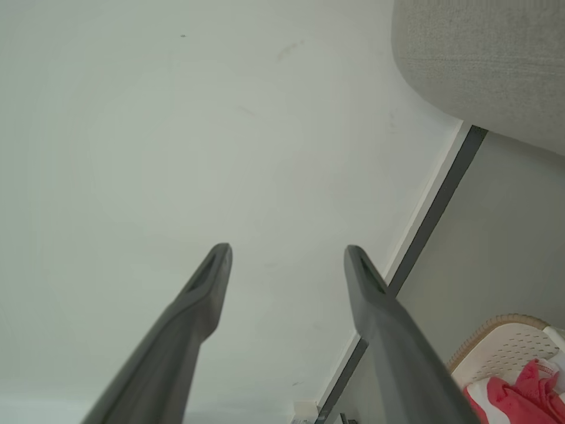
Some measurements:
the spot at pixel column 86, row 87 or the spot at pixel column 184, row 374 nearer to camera The spot at pixel column 184, row 374
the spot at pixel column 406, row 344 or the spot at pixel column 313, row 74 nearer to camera The spot at pixel column 406, row 344
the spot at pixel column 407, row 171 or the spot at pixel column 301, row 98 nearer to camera The spot at pixel column 301, row 98
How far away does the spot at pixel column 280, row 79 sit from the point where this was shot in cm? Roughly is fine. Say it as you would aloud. Fifty centimetres
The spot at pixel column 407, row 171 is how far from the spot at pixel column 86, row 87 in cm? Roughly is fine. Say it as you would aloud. Sixty-one centimetres
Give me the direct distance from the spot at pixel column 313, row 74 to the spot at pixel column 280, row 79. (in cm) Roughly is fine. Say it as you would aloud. Six centimetres
